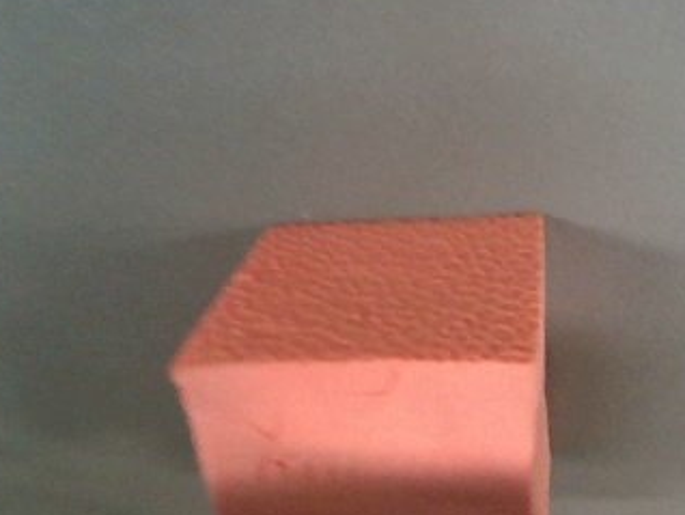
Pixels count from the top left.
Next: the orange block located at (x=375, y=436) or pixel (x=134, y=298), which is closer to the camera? orange block located at (x=375, y=436)
